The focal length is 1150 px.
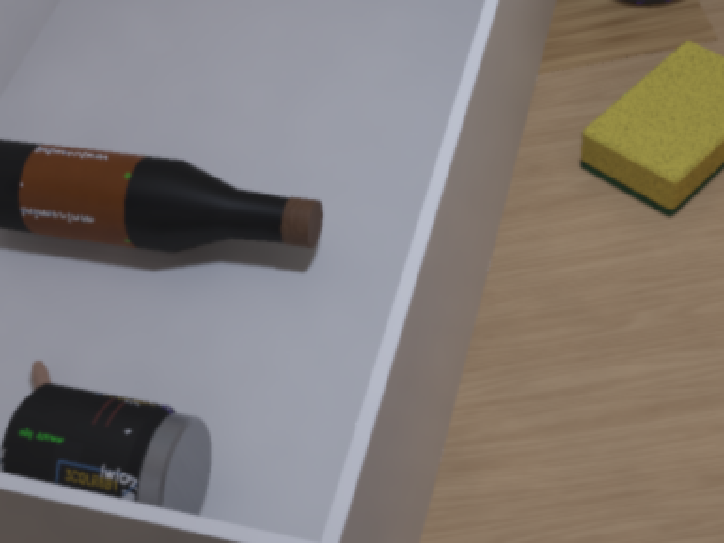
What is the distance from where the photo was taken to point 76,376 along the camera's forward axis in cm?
69.0

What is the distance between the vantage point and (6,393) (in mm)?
687

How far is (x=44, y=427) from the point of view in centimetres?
58.2

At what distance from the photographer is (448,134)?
1.802 ft

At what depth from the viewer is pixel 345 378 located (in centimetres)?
67.0

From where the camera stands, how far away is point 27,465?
578 millimetres

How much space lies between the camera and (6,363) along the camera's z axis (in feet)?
2.303

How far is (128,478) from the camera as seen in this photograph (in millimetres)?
566
